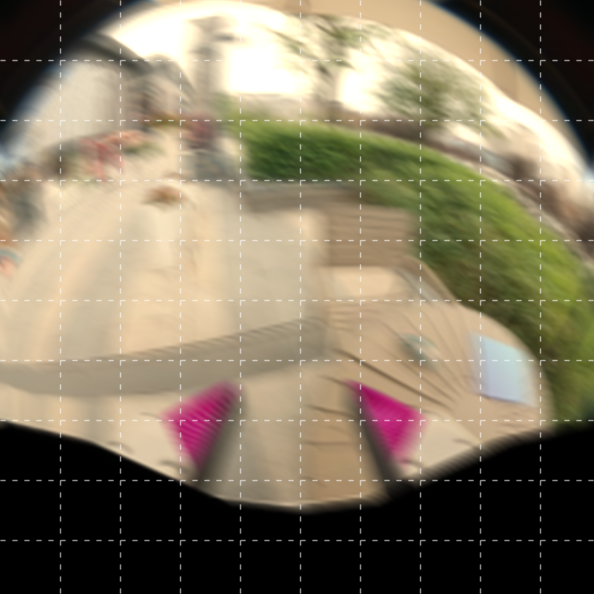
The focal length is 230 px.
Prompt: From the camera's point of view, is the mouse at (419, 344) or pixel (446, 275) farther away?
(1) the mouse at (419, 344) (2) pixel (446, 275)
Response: 2

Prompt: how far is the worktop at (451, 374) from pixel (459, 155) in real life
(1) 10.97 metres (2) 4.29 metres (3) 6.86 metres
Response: 3

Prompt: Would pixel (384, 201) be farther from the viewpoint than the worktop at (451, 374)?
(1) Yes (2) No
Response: 1

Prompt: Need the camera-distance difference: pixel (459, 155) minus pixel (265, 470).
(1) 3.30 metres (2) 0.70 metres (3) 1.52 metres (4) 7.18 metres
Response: 1

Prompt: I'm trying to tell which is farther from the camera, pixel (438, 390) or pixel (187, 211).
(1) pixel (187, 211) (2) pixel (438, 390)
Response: 1

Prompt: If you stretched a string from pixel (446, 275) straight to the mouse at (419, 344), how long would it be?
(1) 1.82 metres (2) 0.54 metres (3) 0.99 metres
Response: 1

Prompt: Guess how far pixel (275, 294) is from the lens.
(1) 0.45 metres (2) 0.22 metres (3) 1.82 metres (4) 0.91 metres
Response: 3

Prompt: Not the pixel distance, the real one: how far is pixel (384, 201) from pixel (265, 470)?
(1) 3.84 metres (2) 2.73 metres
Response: 2

